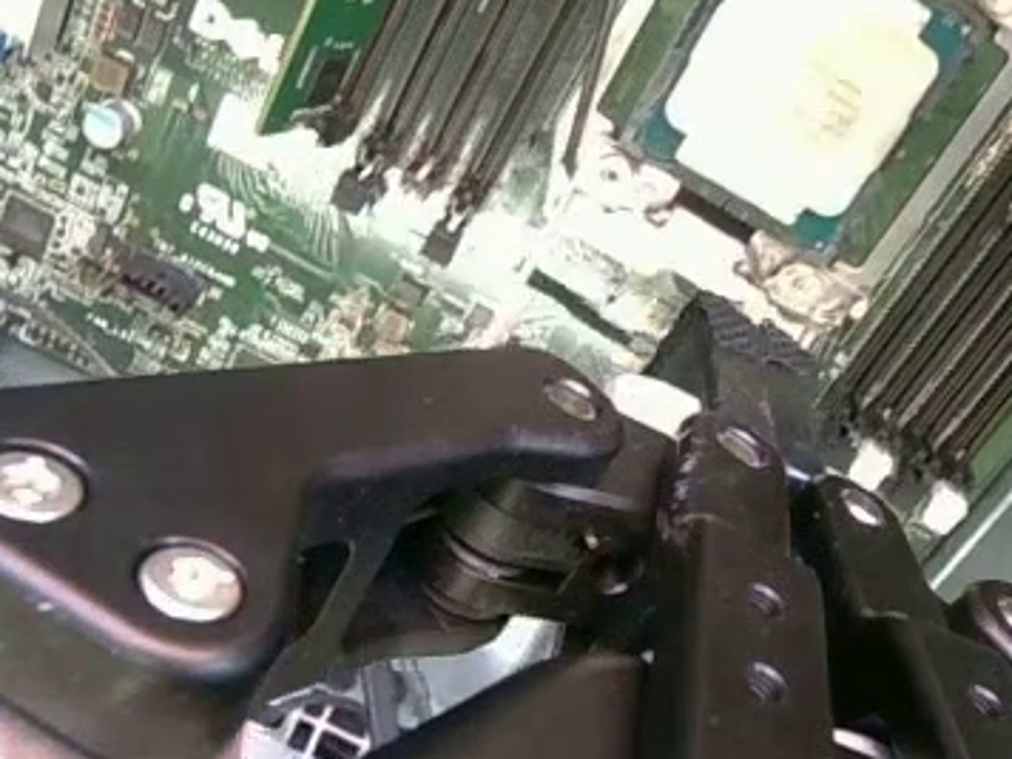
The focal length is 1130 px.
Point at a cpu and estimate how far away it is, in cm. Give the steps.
Location: (814, 61)
Edge pixels: (710, 18), (902, 135)
Size in pixels = sqrt((902 - 710)^2 + (135 - 18)^2) = 225 px
Physical size ≈ 4.4 cm
Distance from the camera = focal length * physical size / size in pixels = 1130 * 4.4 / 225 = 22.1 cm
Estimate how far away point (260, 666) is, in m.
0.069
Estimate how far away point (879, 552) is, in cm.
12.4
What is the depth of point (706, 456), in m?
0.118
